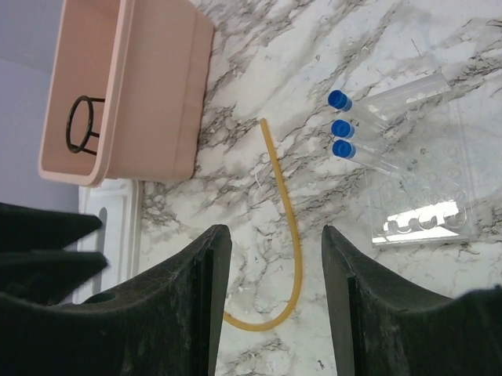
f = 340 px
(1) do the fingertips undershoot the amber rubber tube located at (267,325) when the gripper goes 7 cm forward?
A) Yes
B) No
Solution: B) No
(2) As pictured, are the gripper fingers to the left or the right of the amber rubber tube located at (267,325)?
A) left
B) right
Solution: B) right
